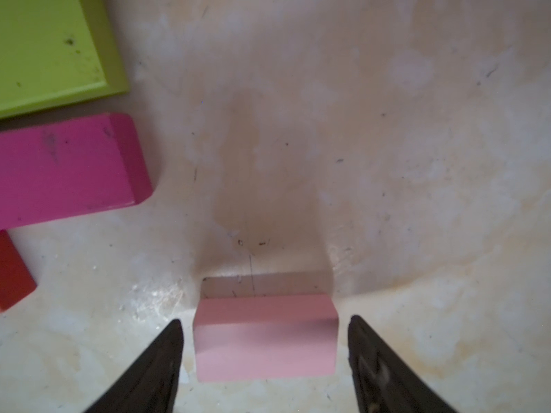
how long the pale pink block @ (271, 337) is?
[A] 0.058 m
[B] 0.312 m
[C] 0.102 m
[D] 0.179 m
A
Can you tell how far the pale pink block @ (271, 337) is from the camera?
[A] 0.095 m
[B] 0.452 m
[C] 0.988 m
[D] 0.207 m
A
